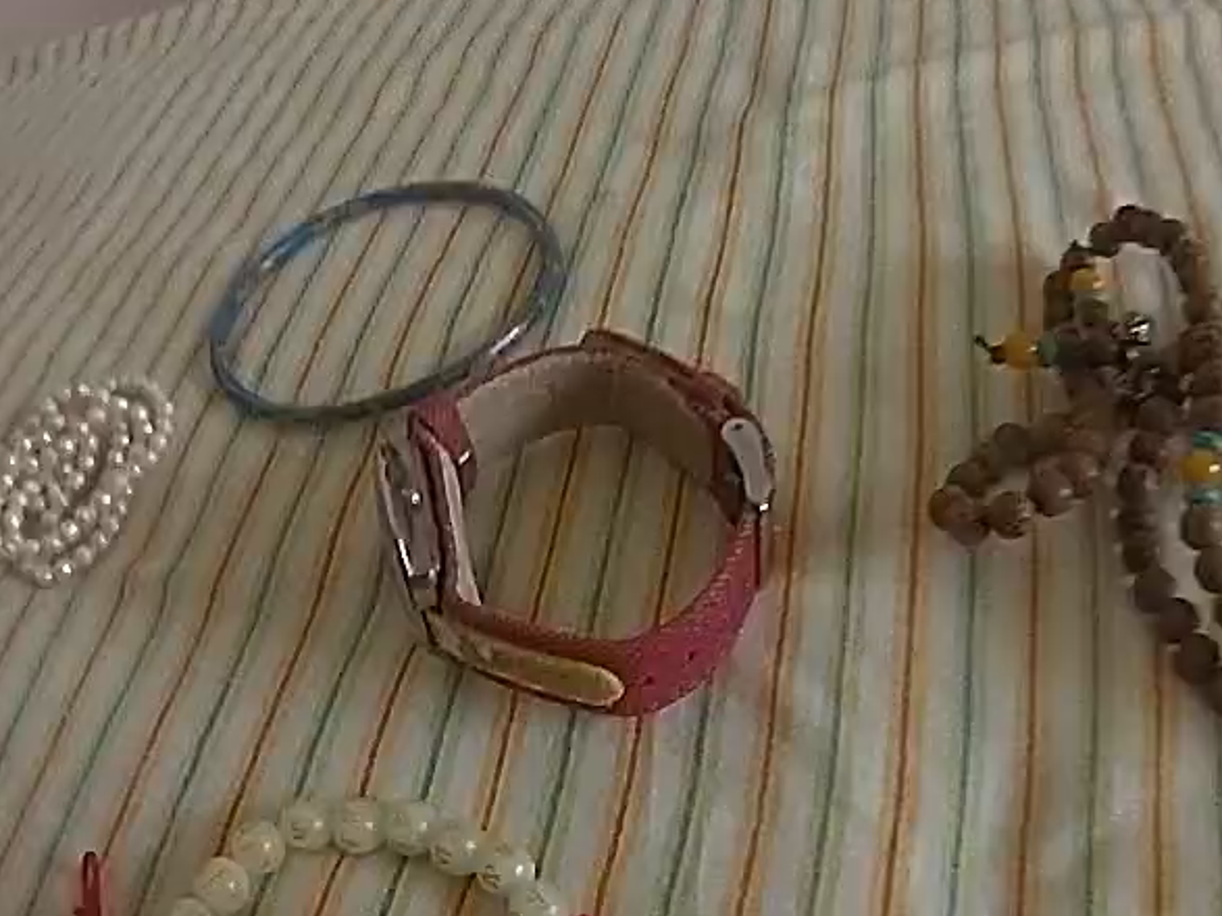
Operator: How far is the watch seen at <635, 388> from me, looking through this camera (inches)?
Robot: I'd say 7.7 inches.
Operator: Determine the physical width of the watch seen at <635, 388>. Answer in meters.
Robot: Probably around 0.054 meters.
